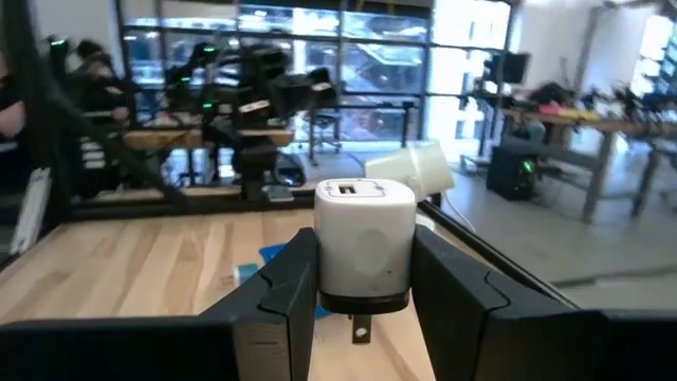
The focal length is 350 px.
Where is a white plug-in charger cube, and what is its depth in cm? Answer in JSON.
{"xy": [365, 206], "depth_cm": 9.4}
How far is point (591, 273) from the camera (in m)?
2.08
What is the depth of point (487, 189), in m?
3.56
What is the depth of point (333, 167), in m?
3.60
